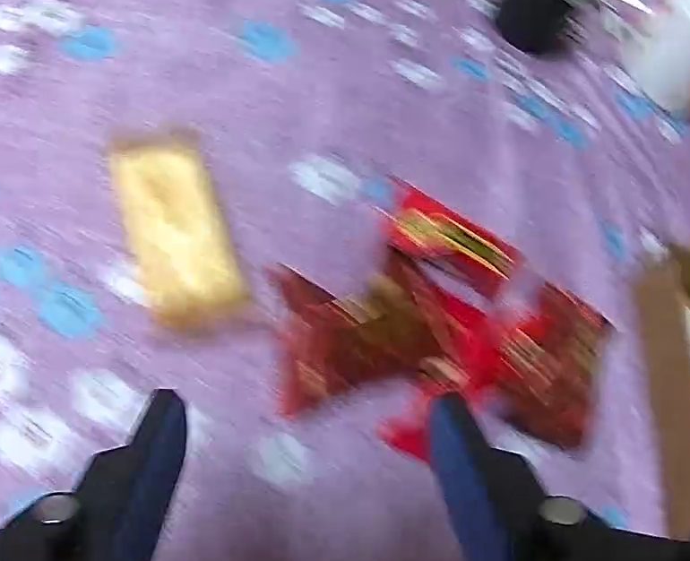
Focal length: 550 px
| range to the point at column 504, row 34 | 0.35 m |
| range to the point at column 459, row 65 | 0.31 m |
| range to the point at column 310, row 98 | 0.26 m |
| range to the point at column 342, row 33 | 0.29 m |
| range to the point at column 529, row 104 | 0.32 m |
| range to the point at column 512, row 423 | 0.22 m |
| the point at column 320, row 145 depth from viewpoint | 0.25 m |
